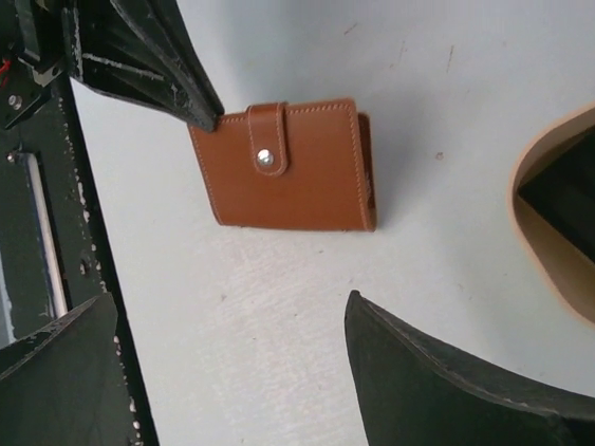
Which way is the tan tray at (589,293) from the fingertips, left or right, and how far (metres)? Positive means right. +0.166
Verify: TCP axis passes within 0.03m of the card holder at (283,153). Reply YES or NO. NO
0.07m forward along the gripper axis — would that still leave it short of the tan tray? Reply YES or NO. NO
